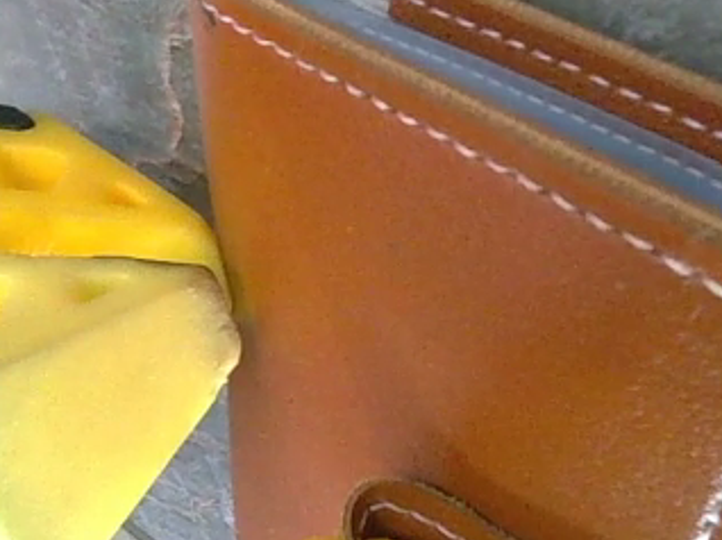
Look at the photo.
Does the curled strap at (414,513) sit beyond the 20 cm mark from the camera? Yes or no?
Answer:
No
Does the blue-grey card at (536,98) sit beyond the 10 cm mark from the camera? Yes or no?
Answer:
No
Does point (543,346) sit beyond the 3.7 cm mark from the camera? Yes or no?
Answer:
Yes
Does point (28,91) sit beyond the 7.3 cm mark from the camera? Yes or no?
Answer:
Yes
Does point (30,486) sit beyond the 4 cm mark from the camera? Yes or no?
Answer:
Yes
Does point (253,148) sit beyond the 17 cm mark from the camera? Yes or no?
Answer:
No
